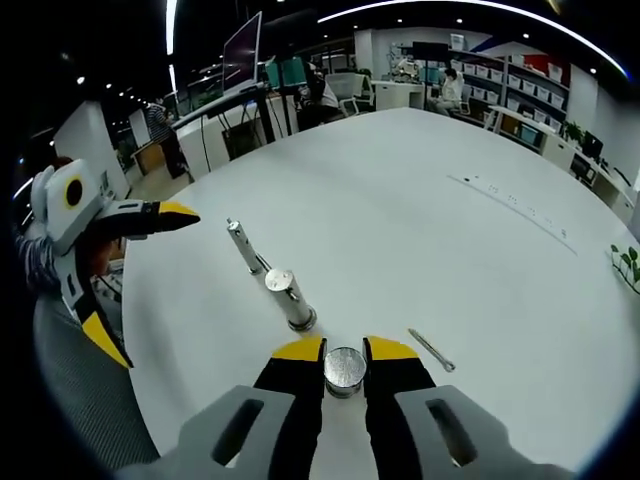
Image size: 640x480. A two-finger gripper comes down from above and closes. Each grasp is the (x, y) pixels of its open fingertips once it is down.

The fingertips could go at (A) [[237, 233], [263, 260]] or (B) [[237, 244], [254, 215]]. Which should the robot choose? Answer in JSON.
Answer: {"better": "A", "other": "finger_hits_object"}

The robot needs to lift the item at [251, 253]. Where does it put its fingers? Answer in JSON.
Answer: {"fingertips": [[230, 244], [262, 250]]}

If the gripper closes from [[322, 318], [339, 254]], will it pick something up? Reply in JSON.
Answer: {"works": false, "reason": "slips"}

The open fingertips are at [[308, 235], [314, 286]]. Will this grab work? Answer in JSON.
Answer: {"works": false, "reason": "finger_hits_object"}

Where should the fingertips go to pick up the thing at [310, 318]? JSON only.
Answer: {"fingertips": [[266, 312], [314, 288]]}

